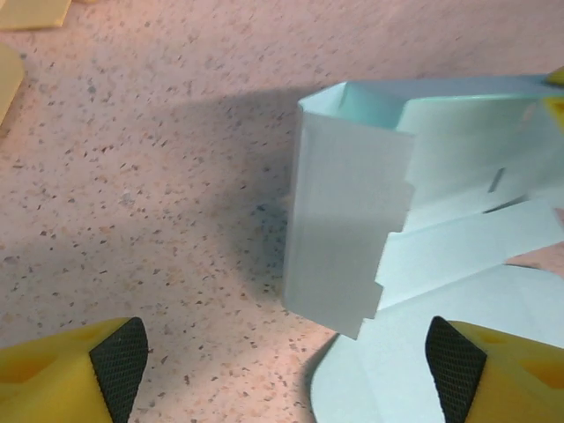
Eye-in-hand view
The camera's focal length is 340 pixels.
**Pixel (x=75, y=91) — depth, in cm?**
19.1 centimetres from the camera.

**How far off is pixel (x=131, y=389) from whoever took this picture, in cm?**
I'd estimate 8.6 centimetres.

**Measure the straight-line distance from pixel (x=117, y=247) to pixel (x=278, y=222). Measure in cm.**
approx 8.7 centimetres

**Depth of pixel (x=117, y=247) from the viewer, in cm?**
Pixel (x=117, y=247) sits about 17.1 centimetres away.

